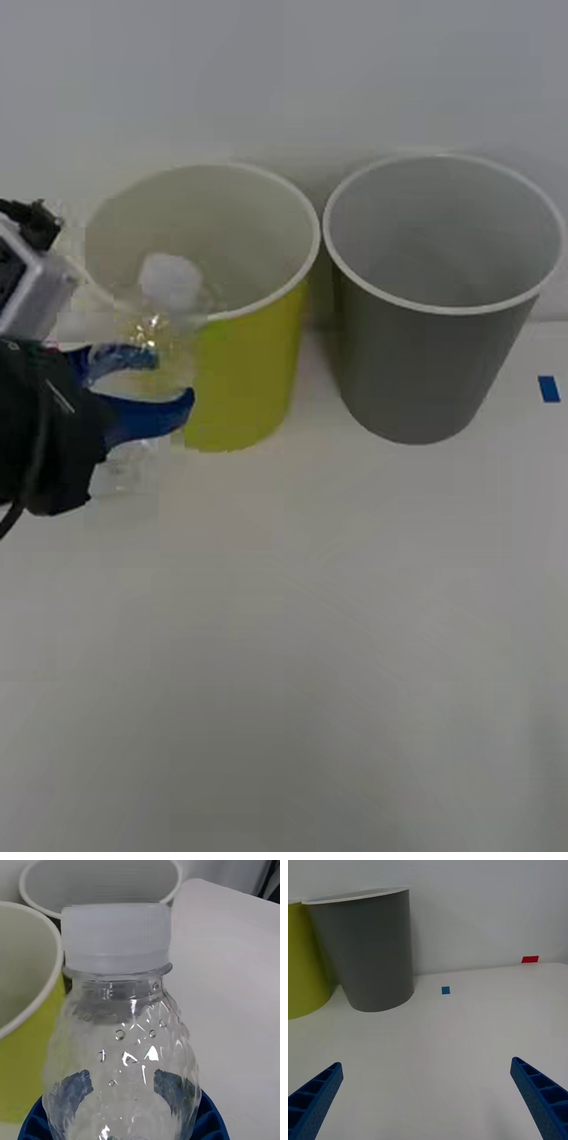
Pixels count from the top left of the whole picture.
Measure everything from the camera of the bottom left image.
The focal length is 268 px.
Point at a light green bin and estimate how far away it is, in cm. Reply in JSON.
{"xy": [4, 1048], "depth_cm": 20.7}
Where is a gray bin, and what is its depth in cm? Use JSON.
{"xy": [99, 872], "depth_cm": 42.7}
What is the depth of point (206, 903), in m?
0.714
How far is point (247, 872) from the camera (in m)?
1.017
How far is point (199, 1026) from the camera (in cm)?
46.9
